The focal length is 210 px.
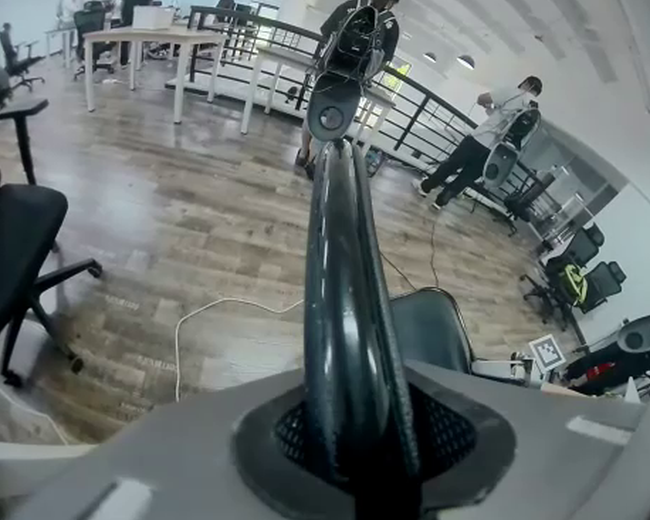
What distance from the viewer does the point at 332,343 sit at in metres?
0.072

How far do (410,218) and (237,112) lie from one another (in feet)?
6.824

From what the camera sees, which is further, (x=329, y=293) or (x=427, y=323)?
(x=427, y=323)

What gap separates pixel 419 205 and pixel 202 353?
7.059 ft

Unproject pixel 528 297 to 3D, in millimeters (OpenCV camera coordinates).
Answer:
(2304, 459, 1758)

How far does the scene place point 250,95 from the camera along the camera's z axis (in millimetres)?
1505

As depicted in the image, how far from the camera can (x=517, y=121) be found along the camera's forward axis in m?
1.158

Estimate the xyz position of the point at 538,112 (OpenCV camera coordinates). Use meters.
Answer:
(1.729, -1.277, 1.018)

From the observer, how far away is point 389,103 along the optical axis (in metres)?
1.430

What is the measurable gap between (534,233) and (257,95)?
241.88 inches

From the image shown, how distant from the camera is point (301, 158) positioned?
66.53 inches

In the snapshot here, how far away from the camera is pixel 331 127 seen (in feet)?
4.124

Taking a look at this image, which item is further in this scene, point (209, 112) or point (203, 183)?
point (209, 112)

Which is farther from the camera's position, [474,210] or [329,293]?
[474,210]

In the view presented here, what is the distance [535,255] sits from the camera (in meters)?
2.742

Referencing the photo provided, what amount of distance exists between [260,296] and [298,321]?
20.8cm

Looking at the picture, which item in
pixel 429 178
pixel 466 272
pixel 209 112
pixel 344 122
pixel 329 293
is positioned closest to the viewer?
pixel 329 293

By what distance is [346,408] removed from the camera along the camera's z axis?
0.063 metres

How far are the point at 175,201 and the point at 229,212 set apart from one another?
327mm

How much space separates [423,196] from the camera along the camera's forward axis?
223.8 cm

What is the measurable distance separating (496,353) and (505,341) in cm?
22.0

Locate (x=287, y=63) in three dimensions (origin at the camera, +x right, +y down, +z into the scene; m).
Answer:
(-0.347, -1.444, 1.271)

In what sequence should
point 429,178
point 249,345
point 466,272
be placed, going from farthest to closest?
point 429,178, point 466,272, point 249,345
